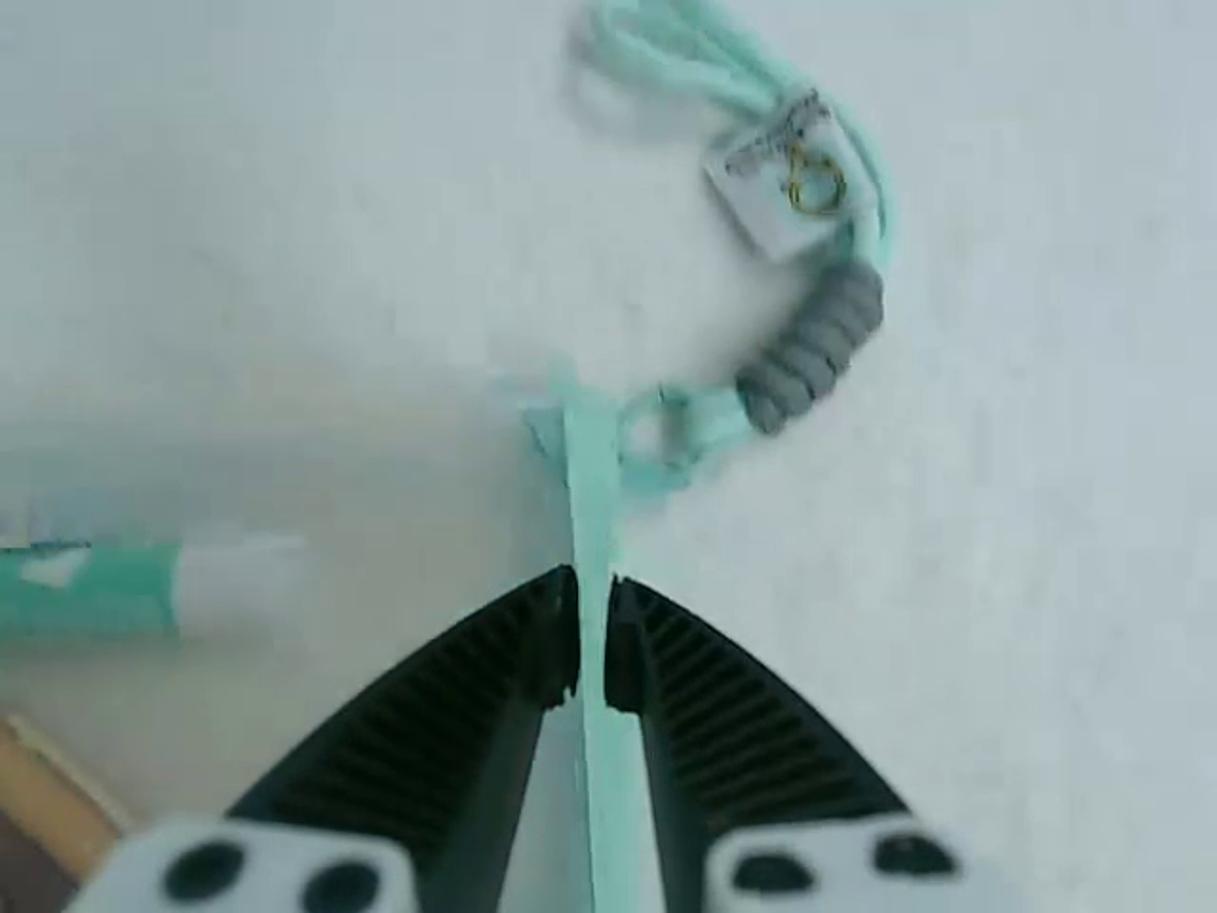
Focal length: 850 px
> width of the grey coil?
Side to side, the width of the grey coil is about 16 mm.
